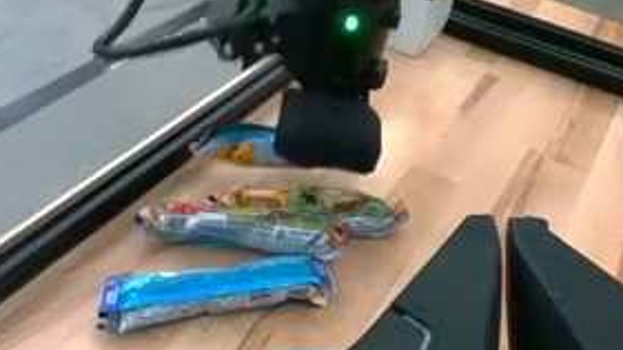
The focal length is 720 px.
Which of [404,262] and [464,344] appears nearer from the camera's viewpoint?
[464,344]

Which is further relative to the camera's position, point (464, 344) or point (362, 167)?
point (362, 167)

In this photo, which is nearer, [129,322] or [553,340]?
[553,340]

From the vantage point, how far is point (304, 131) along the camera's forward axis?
422mm

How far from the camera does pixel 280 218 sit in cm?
47.8

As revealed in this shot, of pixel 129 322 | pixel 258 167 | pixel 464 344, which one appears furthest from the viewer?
pixel 258 167

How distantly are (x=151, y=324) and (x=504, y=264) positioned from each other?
373 mm

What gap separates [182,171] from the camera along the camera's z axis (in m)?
0.542

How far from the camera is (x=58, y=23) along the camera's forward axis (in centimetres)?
233.2

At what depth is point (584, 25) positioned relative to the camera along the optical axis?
30.78 inches

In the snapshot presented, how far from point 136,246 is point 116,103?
5.314ft

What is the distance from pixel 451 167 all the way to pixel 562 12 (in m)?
0.347

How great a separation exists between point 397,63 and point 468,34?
0.103m

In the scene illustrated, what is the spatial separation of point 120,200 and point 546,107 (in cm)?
38.2

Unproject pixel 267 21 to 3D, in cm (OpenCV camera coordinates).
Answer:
(-2.5, -9.3, 43.6)

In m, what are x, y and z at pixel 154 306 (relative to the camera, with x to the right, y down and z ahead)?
(-0.085, 0.072, 0.426)

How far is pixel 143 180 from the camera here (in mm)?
521

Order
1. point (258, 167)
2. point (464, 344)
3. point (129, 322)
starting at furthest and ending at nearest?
1. point (258, 167)
2. point (129, 322)
3. point (464, 344)

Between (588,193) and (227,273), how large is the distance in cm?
29.7

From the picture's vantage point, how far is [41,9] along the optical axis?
7.818ft

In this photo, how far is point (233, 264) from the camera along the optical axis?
47.5cm

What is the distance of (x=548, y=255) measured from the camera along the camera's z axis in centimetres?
8.7

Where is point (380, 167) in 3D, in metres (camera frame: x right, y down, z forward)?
(0.056, -0.006, 0.567)
